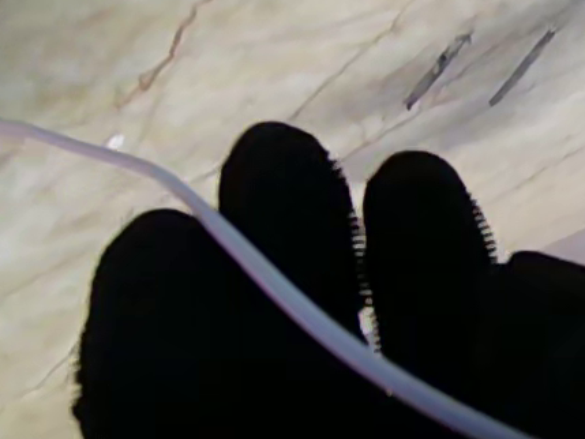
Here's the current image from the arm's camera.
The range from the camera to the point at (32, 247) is 10 inches.
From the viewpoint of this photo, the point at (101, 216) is 10 inches away.
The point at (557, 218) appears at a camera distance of 22 inches.
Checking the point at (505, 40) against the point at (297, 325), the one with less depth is the point at (297, 325).
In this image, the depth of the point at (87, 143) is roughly 9 inches.
